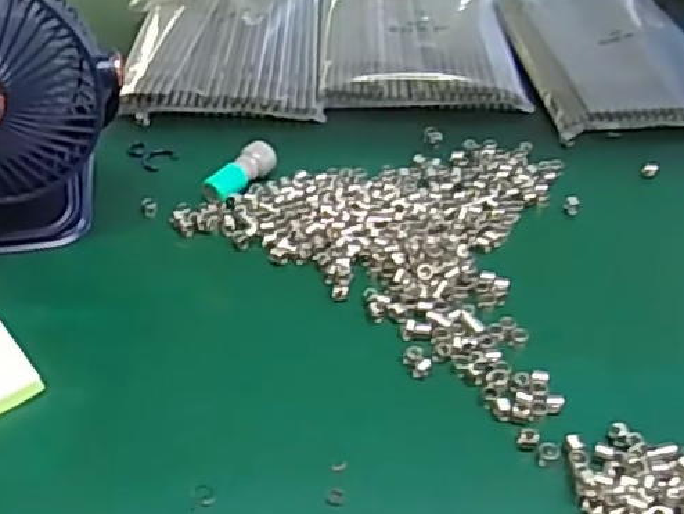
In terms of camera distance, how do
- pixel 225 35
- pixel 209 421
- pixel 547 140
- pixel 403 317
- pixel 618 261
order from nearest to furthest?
pixel 209 421, pixel 403 317, pixel 618 261, pixel 547 140, pixel 225 35

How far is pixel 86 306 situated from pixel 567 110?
43.5 centimetres

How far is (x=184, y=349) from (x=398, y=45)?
43.2cm

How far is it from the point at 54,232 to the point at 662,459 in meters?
0.41

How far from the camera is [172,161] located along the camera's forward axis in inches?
25.44

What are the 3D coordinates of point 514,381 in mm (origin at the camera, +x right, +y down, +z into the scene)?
(98, 71, 455)

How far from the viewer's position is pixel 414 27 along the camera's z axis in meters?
0.82

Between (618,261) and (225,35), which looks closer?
(618,261)

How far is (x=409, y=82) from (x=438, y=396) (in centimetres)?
36.2

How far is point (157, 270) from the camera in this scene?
54.2 centimetres

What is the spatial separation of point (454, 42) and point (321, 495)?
52.3cm

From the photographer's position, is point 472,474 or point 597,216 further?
point 597,216

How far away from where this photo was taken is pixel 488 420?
0.44 m

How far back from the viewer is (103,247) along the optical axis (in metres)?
0.56

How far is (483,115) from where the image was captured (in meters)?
0.72

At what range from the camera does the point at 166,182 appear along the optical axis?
0.62 m

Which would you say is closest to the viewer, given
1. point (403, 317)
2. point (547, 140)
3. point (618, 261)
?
point (403, 317)

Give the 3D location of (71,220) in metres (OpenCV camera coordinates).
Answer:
(-0.188, -0.025, 0.565)

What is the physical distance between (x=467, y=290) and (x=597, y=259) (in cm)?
12.0

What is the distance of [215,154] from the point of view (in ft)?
2.14

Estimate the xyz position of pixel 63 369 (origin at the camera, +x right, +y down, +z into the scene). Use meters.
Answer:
(-0.160, 0.064, 0.462)

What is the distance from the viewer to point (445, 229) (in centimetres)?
56.1

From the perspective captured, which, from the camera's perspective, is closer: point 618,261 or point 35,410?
point 35,410
